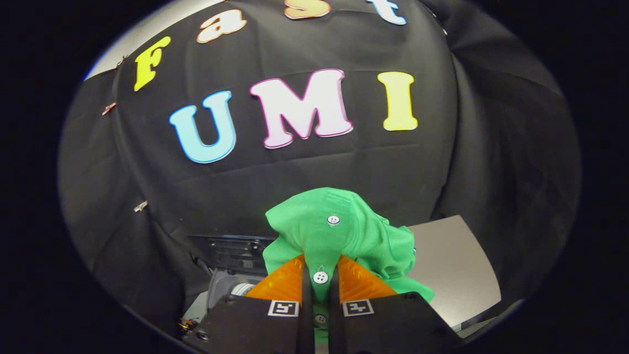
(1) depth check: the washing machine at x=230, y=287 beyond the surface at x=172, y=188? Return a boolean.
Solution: False
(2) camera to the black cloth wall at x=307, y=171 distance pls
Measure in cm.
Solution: 76 cm.
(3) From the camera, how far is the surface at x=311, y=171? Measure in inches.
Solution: 30 in.
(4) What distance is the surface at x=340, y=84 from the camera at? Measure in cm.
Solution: 59 cm.
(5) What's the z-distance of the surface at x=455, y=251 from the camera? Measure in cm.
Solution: 25 cm.
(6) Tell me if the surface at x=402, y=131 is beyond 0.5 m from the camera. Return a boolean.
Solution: True
